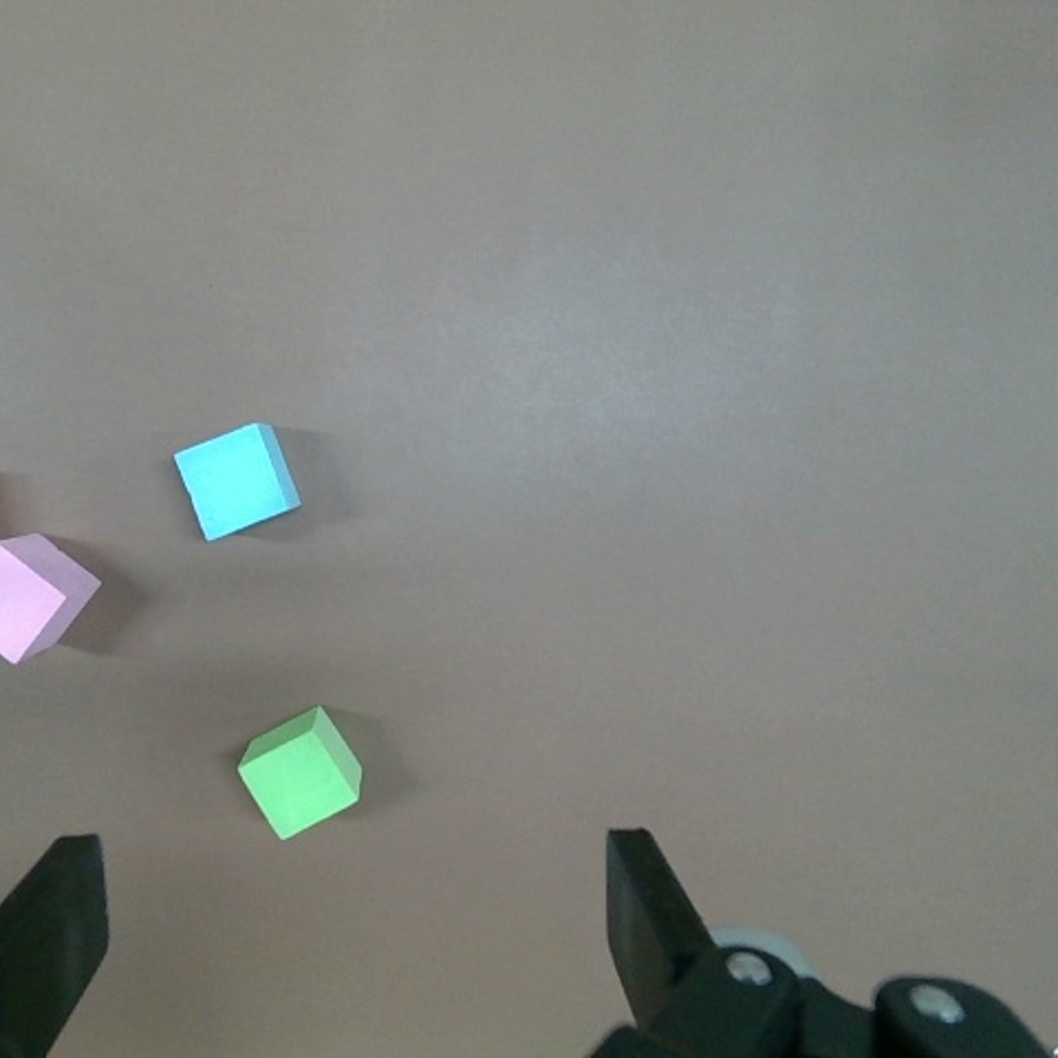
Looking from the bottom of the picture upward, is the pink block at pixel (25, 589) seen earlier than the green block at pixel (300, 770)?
No.
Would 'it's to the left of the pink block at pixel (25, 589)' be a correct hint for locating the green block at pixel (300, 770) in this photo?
No.
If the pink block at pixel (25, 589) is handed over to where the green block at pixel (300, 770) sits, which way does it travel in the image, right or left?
Right.
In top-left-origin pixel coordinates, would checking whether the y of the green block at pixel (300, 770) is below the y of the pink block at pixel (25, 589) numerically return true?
No.
